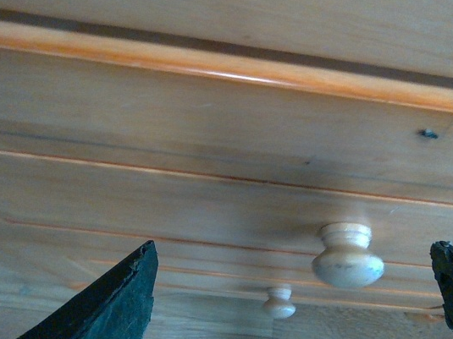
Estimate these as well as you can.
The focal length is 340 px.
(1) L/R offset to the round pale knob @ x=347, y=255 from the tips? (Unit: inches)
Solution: right by 0.8 in
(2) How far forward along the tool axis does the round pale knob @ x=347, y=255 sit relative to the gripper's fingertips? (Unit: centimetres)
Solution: 0.7 cm
